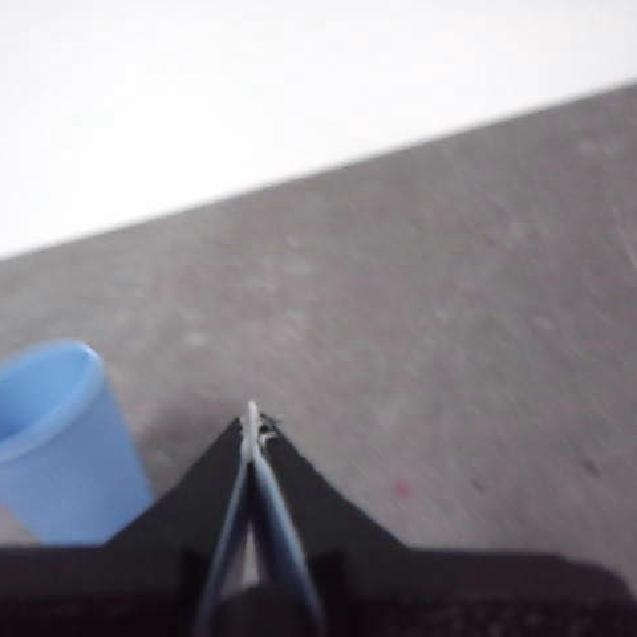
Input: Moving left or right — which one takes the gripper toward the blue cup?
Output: Left
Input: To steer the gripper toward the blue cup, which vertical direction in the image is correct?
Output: Down
